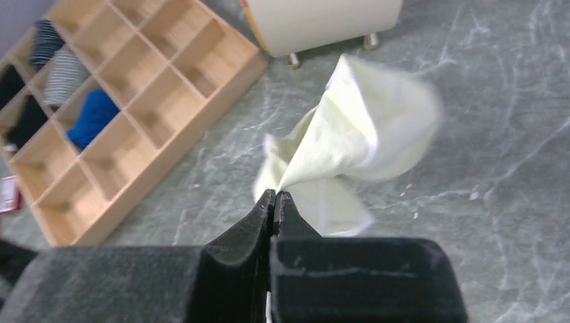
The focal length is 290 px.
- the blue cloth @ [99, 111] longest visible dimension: 3.7 inches
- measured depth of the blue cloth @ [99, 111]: 19.7 inches
